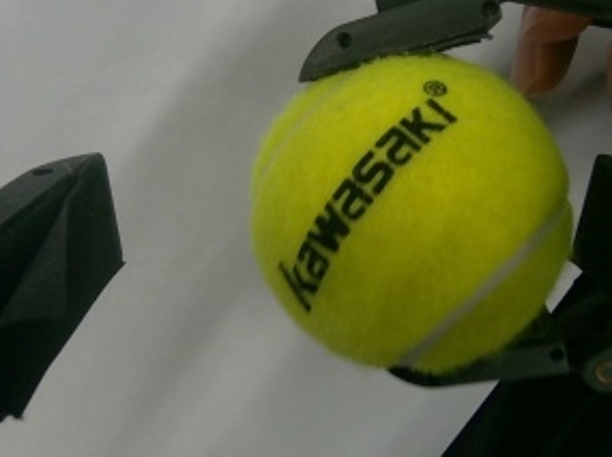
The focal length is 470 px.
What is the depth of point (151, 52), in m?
0.161
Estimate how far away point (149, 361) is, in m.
0.180
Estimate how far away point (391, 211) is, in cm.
8.7
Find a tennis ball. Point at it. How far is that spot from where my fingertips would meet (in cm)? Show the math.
Where the fingertips would meet: at (347, 179), depth ≈ 10.8 cm
Tennis ball: at (413, 217), depth ≈ 8.6 cm
Forward = object depth − fingertip depth = 8.6 − 10.8 = -2.2 cm
Right of the fingertips ≈ 1.1 cm
Down from the fingertips ≈ 0.8 cm
Total distance = √(forward² + right² + down²) = √((-2.2)² + 1.1² + 0.8²) = 2.6 cm
